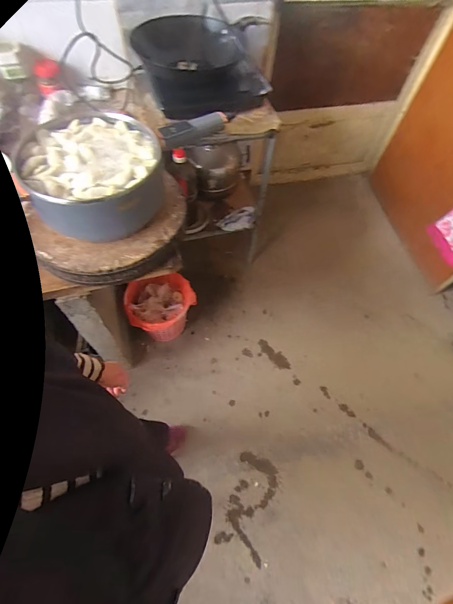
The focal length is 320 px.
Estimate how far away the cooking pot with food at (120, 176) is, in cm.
67.7
